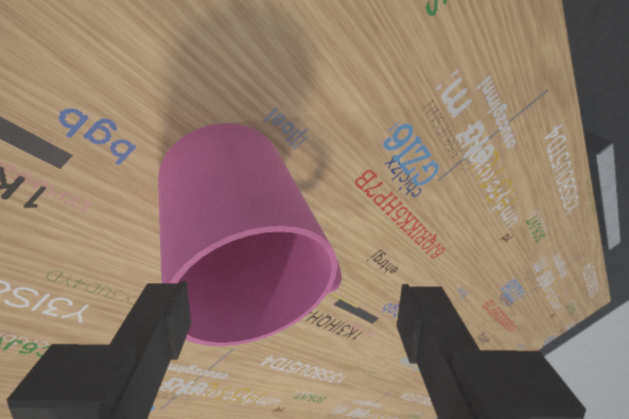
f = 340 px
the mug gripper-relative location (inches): left 1.1 / up 0.8 / forward 1.4
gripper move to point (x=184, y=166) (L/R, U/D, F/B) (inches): left 2.3 / up 1.0 / forward 2.8
